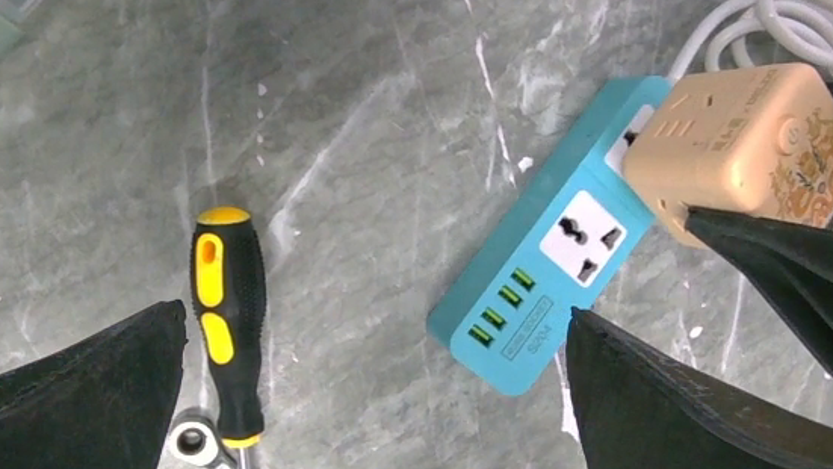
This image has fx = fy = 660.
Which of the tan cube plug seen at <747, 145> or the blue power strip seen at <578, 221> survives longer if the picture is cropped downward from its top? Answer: the blue power strip
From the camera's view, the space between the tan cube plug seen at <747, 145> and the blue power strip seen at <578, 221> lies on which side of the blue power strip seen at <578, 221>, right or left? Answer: right
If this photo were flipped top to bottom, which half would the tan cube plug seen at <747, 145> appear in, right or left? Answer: right
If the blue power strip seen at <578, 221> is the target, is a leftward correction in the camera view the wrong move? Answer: yes
